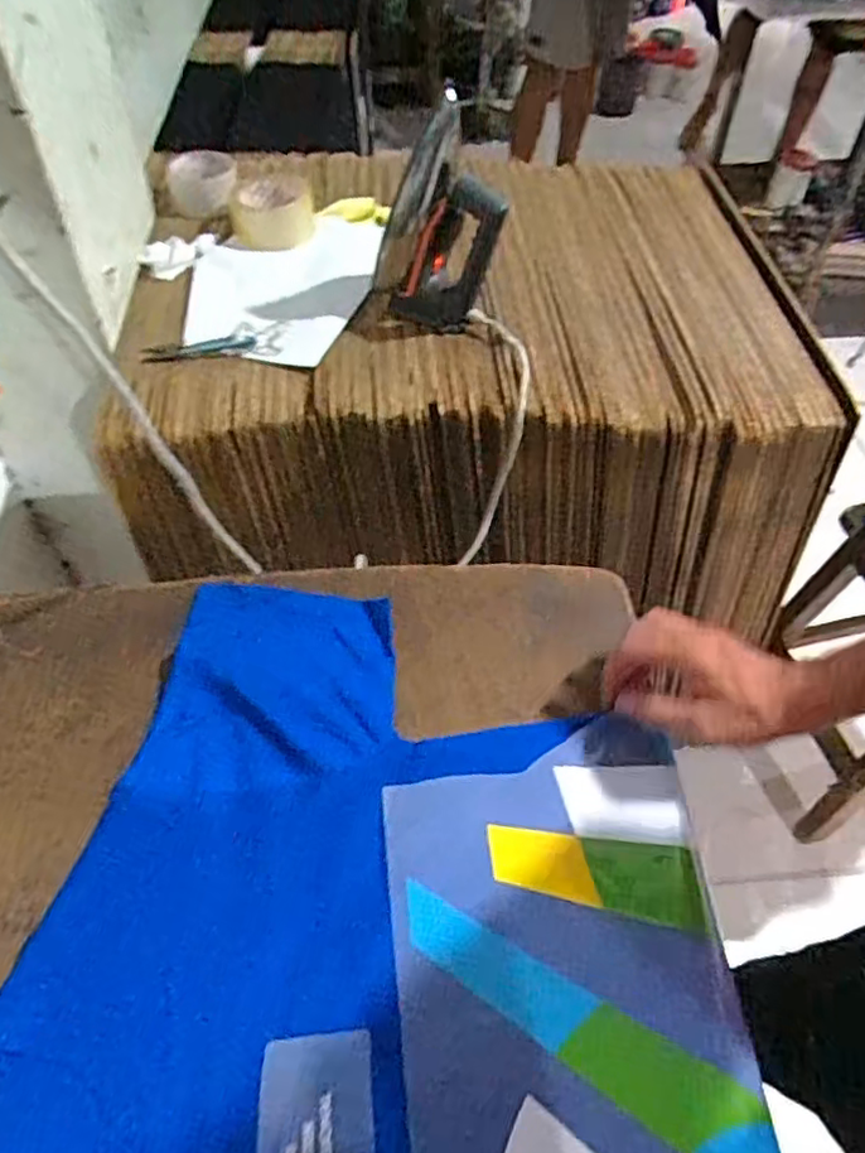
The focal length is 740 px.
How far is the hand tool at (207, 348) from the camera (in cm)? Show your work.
Edge pixels: (142, 357), (280, 337)
True size across the line of sight ≈ 14.7 cm
Size in pixels = √((280 - 142)² + (357 - 337)²) = 139 px
Distance from the camera = focal length · true size / size in pixels = 740 · 14.7 / 139 = 78.3 cm
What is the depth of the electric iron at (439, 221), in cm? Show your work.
Edge pixels: (460, 103), (388, 312)
True size across the line of sight ≈ 23.5 cm
Size in pixels = √((460 - 388)² + (312 - 103)²) = 221 px
Distance from the camera = focal length · true size / size in pixels = 740 · 23.5 / 221 = 78.7 cm
